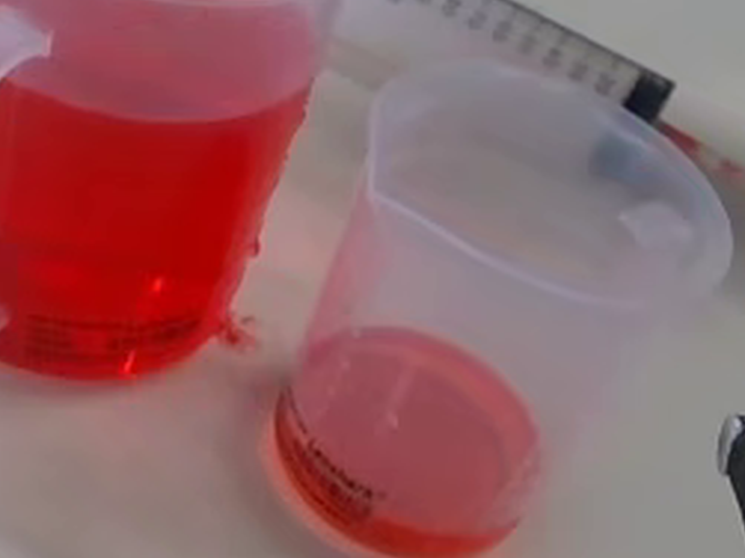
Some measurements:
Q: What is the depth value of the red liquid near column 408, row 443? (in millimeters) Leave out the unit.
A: 233
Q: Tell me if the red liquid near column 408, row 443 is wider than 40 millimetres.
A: Yes
